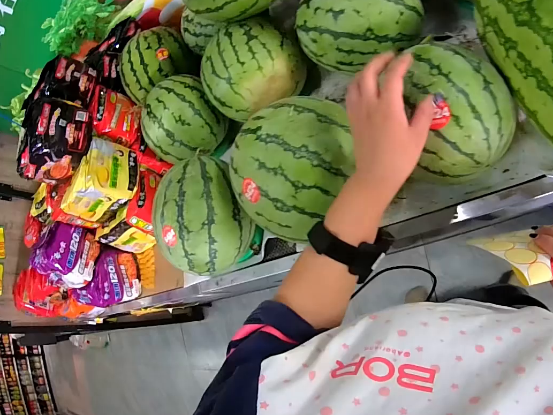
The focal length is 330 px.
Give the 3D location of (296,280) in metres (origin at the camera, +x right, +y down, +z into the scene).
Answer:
(0.019, 0.073, 0.326)

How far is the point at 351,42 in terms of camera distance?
1.430ft

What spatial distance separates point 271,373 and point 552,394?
7.82 inches

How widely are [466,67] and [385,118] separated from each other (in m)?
0.13

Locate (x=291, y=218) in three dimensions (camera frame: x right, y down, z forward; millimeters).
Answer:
(18, 13, 416)

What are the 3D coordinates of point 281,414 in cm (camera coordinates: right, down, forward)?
(-0.4, 13.4, 18.6)

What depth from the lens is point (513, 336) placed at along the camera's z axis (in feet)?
0.63

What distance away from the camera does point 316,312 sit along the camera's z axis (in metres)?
0.32

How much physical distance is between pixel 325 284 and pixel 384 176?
120 millimetres

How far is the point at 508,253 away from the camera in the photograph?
272 mm

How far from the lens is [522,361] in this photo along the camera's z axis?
0.543 ft

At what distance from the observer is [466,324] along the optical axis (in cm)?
22.0

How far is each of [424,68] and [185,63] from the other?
586 mm

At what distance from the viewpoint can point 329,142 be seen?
38.8 centimetres

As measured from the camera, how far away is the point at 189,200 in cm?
51.0

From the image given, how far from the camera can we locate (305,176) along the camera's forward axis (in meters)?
0.39

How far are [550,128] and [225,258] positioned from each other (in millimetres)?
508
